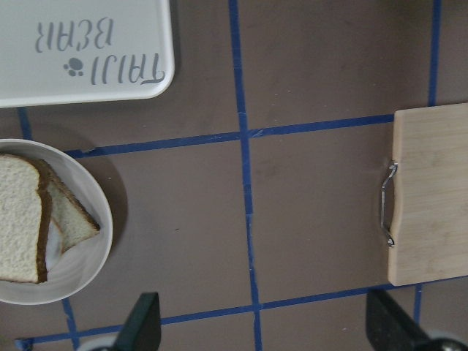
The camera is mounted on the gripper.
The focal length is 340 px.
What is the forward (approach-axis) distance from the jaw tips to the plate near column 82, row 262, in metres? 0.248 m
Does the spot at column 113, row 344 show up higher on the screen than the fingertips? no
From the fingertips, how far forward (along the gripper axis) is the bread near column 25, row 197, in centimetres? 20.3 cm
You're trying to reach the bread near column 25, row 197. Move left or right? left
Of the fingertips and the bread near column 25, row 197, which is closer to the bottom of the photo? the fingertips
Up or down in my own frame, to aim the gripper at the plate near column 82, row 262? down
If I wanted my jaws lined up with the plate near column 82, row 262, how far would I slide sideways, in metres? left 0.200 m
